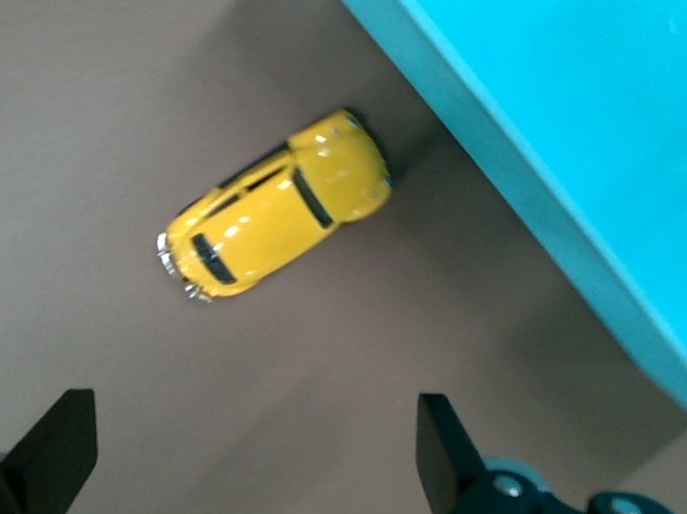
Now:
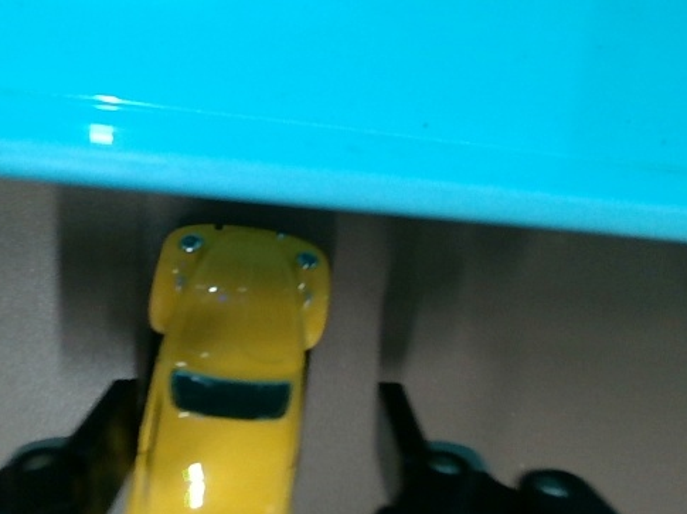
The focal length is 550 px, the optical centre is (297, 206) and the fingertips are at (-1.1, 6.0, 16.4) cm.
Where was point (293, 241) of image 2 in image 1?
[385, 168]
